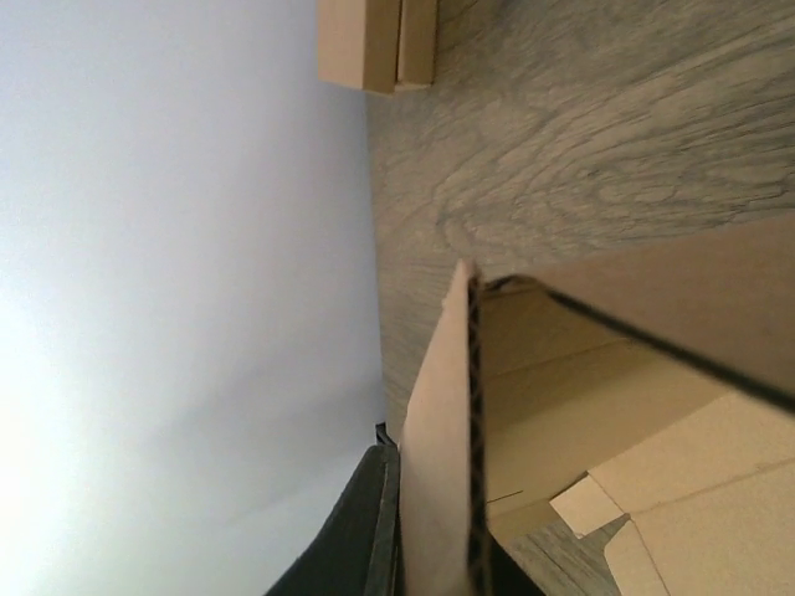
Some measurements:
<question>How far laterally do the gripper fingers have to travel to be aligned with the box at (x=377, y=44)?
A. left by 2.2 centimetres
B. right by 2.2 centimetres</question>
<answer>A</answer>
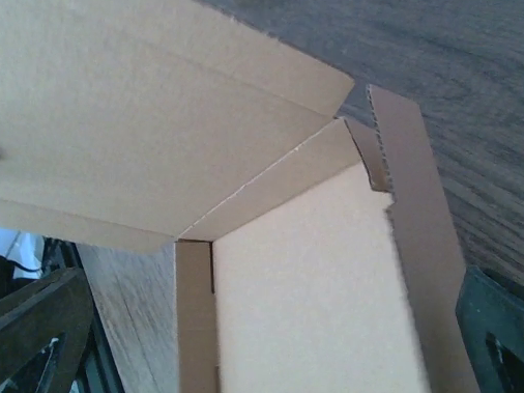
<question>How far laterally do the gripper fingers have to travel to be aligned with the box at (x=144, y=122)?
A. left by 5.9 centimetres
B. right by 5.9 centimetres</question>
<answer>A</answer>
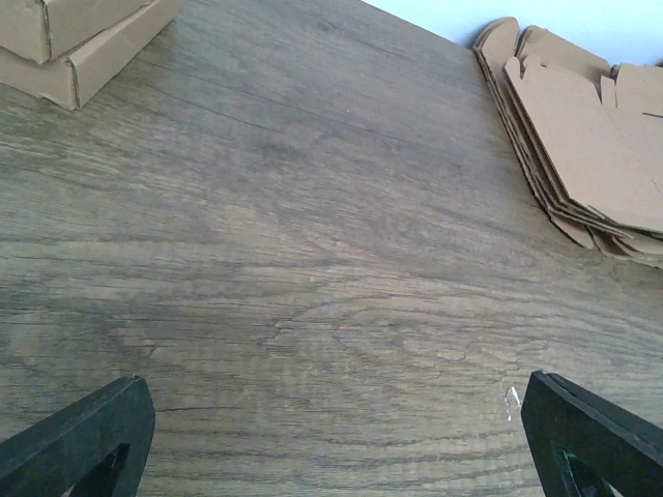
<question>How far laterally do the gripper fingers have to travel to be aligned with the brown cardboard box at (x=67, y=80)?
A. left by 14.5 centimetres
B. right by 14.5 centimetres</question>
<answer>A</answer>
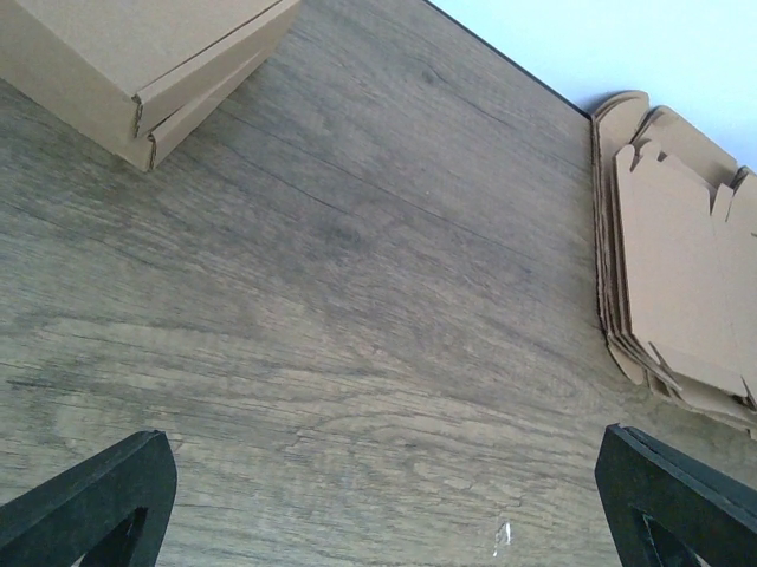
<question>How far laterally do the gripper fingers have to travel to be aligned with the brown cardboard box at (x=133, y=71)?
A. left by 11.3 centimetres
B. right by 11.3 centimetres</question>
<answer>A</answer>
